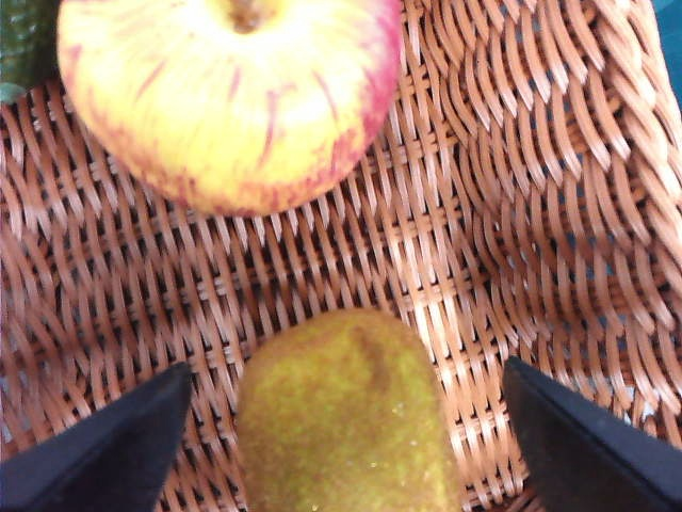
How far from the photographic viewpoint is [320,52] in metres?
0.09

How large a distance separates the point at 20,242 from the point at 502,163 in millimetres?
140

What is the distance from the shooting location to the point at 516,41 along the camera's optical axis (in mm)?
127

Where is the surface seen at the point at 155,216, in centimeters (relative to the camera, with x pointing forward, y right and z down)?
(14.9, -5.9, -1.2)

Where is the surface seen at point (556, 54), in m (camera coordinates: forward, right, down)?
(0.118, 0.050, -0.049)

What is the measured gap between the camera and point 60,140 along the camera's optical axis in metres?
0.15

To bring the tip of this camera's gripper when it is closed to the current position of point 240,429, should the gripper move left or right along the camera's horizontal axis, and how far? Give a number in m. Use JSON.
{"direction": "left", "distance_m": 0.026}

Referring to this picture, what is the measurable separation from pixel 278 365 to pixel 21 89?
94mm

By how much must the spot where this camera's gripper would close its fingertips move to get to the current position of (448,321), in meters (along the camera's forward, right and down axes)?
(0.034, 0.031, -0.009)

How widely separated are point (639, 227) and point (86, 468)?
122mm

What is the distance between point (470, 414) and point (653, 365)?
0.06 meters

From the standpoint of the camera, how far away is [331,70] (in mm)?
89

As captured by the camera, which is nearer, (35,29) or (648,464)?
(648,464)

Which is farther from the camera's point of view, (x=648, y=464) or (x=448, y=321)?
(x=448, y=321)

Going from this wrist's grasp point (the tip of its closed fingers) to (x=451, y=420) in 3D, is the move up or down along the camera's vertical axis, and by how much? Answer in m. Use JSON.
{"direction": "down", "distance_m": 0.024}

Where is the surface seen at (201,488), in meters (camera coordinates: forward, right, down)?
(0.151, -0.046, 0.072)

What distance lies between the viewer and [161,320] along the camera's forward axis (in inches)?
5.86

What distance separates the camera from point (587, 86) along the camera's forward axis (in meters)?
0.11

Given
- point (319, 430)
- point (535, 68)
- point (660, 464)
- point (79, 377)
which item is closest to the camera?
point (660, 464)

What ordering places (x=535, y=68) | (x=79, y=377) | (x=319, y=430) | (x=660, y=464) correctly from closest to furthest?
(x=660, y=464) → (x=319, y=430) → (x=535, y=68) → (x=79, y=377)

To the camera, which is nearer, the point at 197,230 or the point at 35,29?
the point at 35,29

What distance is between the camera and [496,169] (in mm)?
142

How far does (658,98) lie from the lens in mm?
106

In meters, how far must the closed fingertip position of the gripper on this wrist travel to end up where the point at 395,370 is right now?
0.02

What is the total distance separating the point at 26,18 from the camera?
112mm

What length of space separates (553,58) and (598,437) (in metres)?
0.09

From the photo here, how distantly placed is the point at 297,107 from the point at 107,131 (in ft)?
0.12
